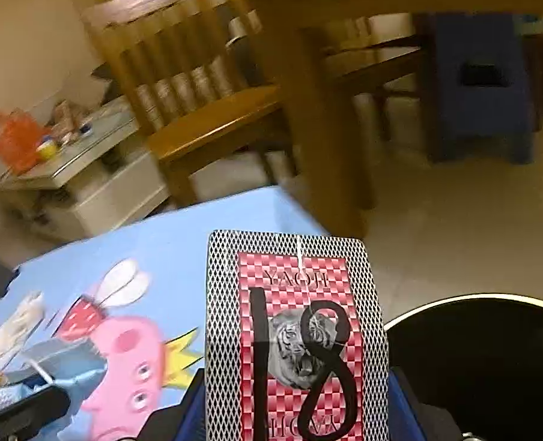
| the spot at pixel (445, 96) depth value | 115.2 centimeters |
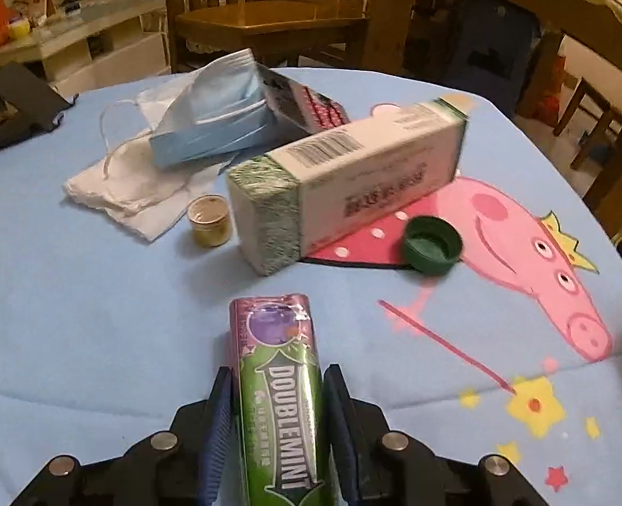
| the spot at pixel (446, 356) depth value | 13.7 centimeters |
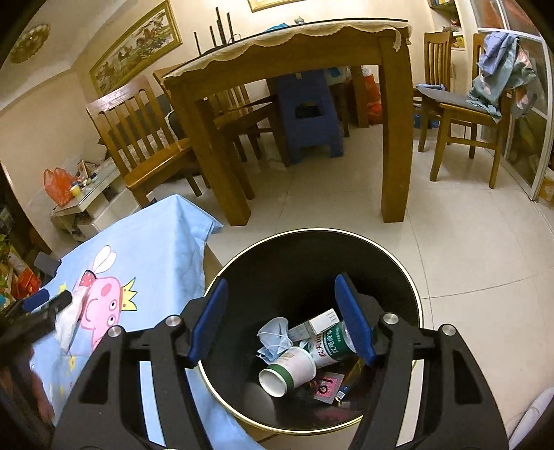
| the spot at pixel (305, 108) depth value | 120.7 centimeters |
